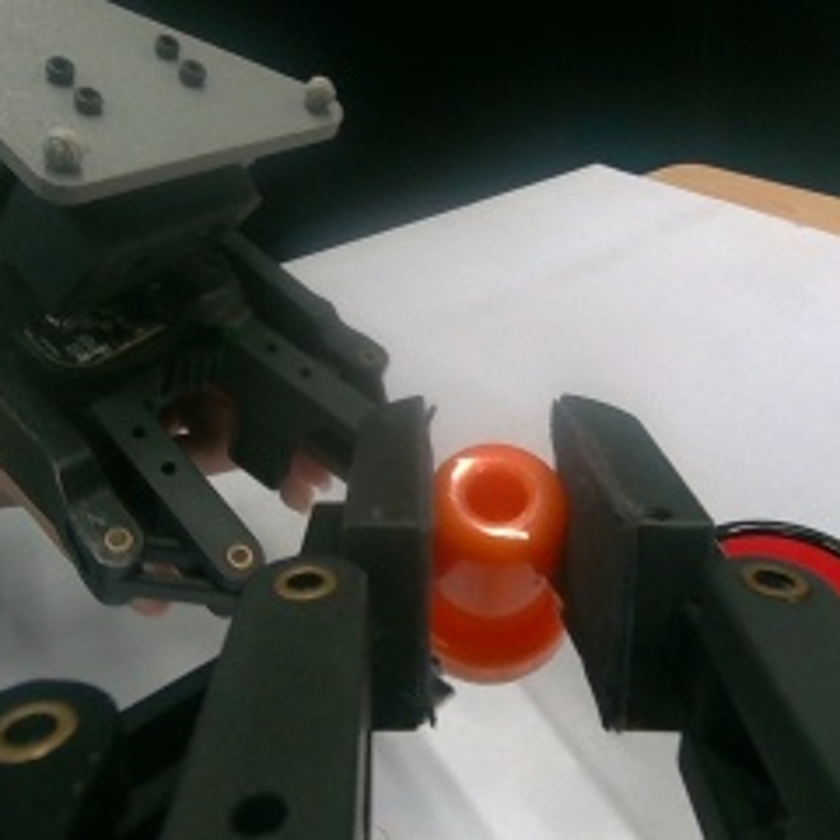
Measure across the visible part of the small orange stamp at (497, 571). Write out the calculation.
Real size: about 3.0 cm
Endpoints: (494, 681), (502, 447)
Size in the image = sqrt((502 - 494)^2 + (681 - 447)^2) = 234 px
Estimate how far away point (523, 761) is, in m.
0.21
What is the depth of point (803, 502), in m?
0.27
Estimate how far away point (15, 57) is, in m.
0.12
